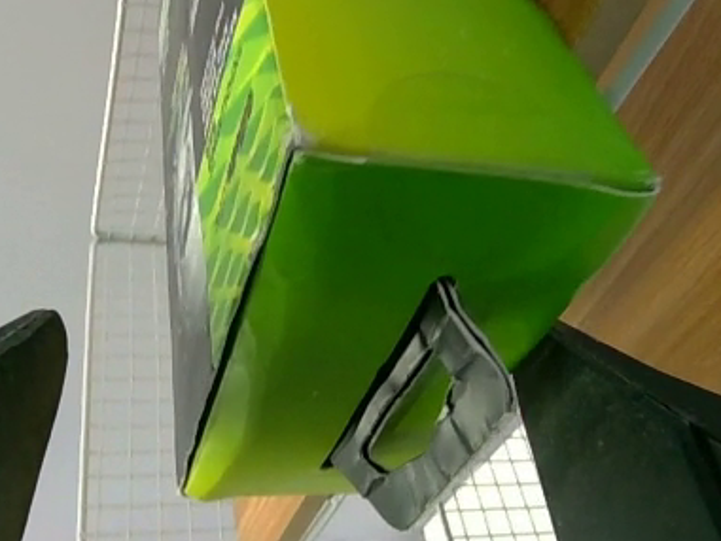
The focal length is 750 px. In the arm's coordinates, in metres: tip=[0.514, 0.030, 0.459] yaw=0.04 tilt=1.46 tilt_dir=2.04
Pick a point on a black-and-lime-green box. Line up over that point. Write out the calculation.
Black-and-lime-green box: pixel (388, 129)
Where the gripper would land: (274, 314)
Error right in the image ≈ 0.064 m
Error up in the image ≈ 0.014 m
Image right, in the arm's axes = (cos(yaw), sin(yaw)) = (cos(0.04), sin(0.04)) = (0.999, 0.040)
Image up, in the arm's axes = (-sin(yaw), cos(yaw)) = (-0.040, 0.999)
Move = error right × image right + error up × image up = 0.064 × (0.999, 0.040) + 0.014 × (-0.040, 0.999) = (0.063, 0.017) m
Target = tip + move = (0.514, 0.030) + (0.063, 0.017) = (0.577, 0.047) m
Distance to move = √(0.063² + 0.017²) = 0.065 m
Already lined up (within 0.02 m)? 0.065 ≥ 0.02, so no
